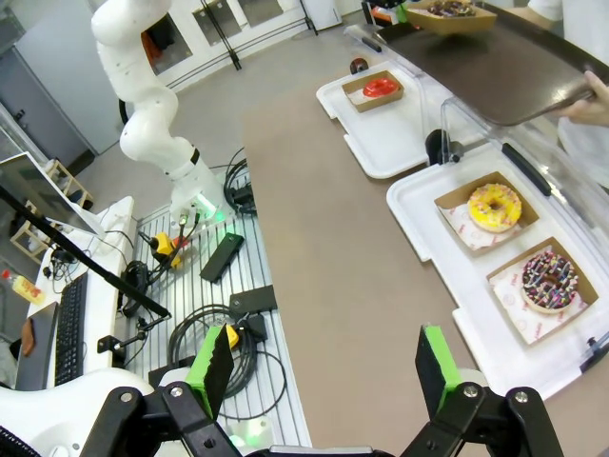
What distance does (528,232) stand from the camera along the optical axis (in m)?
0.493

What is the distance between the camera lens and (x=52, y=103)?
3.523m

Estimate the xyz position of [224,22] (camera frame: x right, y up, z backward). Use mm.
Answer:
(-966, 2558, -3480)

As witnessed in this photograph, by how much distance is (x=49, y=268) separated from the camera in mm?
1151

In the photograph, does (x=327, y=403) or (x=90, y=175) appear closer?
(x=327, y=403)

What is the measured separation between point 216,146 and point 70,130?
117.48 inches

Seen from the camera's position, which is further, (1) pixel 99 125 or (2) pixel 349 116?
(1) pixel 99 125

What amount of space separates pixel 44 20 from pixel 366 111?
434.1cm

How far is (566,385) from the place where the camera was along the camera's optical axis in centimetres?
34.5

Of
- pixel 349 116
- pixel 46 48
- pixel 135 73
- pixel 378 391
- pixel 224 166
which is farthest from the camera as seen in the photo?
pixel 46 48

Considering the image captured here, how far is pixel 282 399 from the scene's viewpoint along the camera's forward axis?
635 mm

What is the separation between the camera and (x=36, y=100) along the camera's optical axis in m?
3.421

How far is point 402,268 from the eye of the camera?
55.6 cm

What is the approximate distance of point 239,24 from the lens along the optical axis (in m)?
3.538

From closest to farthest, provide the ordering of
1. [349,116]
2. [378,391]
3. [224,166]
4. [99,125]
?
1. [378,391]
2. [349,116]
3. [224,166]
4. [99,125]

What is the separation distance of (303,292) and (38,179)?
0.802 meters

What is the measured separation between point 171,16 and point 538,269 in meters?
4.308

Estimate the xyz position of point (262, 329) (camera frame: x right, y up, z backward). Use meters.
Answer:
(-0.095, -0.204, -0.739)

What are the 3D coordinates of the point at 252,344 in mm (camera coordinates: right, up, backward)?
(-113, -231, -716)

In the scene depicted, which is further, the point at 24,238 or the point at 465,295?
the point at 24,238

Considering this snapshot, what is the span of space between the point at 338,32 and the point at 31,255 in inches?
154.14

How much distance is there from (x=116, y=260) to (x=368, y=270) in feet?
2.756

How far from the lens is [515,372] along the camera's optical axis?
0.384m
